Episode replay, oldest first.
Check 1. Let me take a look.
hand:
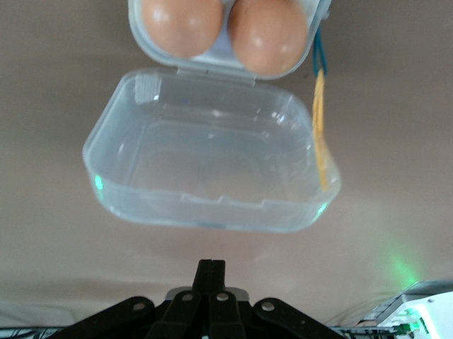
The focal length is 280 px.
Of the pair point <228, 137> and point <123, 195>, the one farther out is point <228, 137>.
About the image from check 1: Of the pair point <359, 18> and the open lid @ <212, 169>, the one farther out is the open lid @ <212, 169>.
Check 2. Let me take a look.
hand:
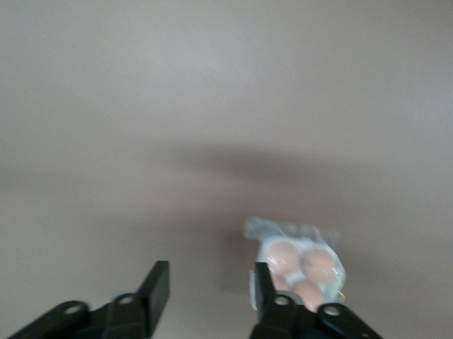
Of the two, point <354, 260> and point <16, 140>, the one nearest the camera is point <16, 140>.
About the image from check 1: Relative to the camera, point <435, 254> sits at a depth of 17 inches.
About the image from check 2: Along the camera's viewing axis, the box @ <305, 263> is 14 inches out.
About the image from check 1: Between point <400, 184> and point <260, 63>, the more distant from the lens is point <400, 184>.
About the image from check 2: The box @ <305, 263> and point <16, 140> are 16 inches apart.
